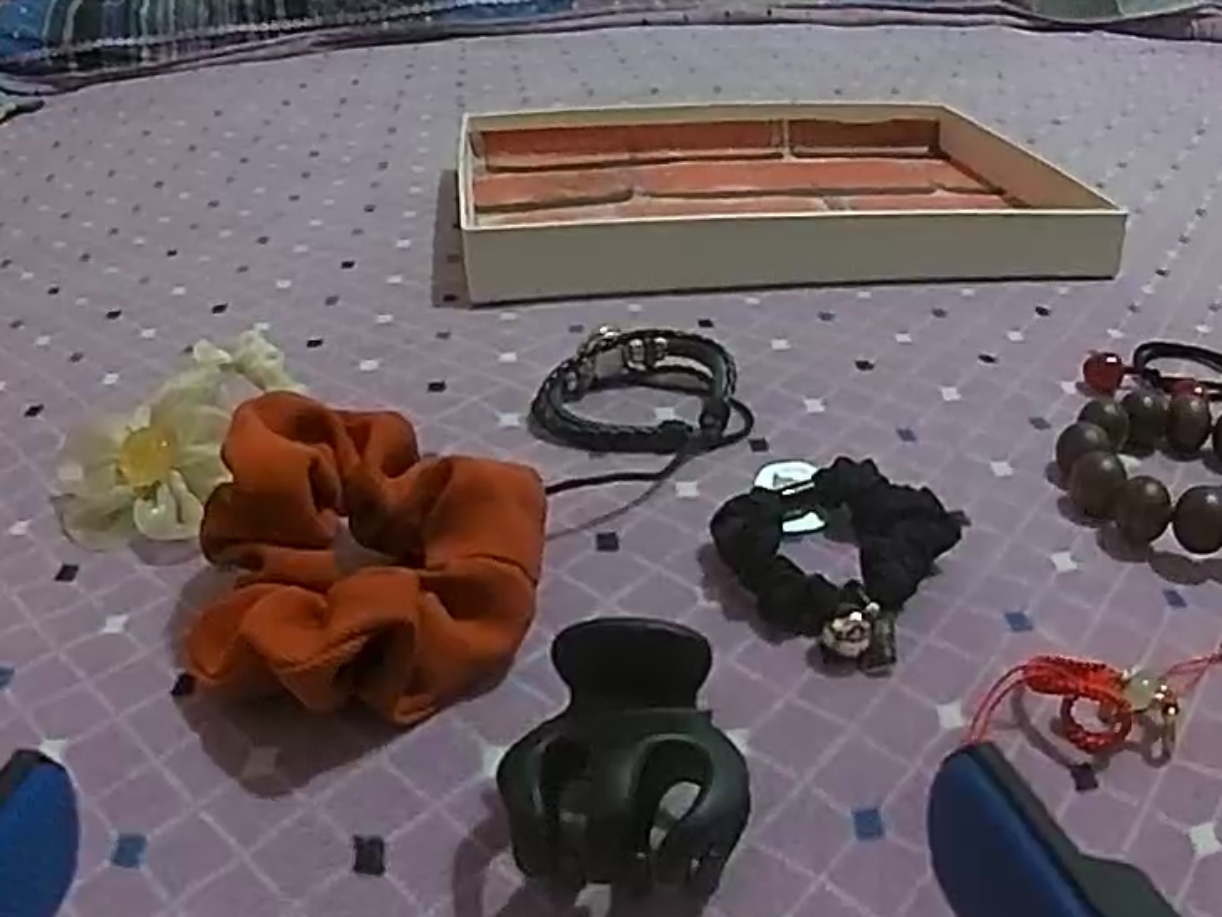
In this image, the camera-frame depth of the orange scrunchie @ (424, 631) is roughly 22 centimetres.
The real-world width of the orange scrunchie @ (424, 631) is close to 8 centimetres.
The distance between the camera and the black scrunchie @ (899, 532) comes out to 26 centimetres.
